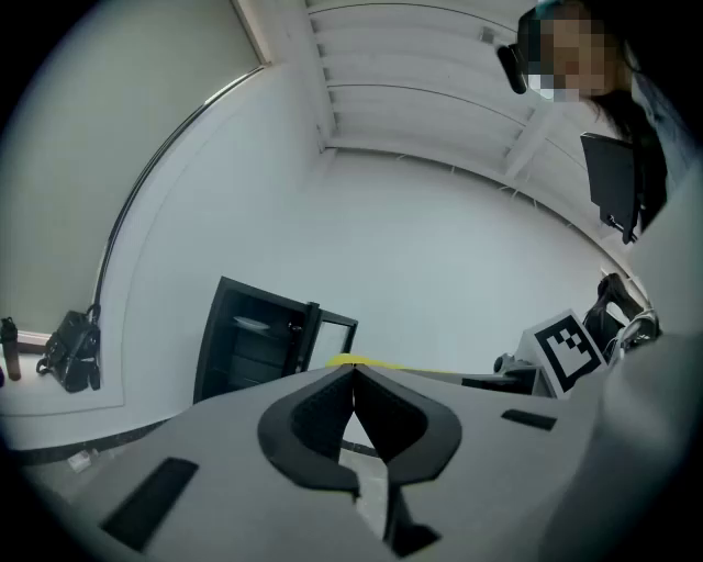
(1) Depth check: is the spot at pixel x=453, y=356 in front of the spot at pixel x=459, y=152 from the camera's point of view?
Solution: Yep.
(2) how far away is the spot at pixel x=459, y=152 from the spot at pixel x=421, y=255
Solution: 1.32 meters.
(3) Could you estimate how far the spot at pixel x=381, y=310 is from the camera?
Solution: 1.15 meters.
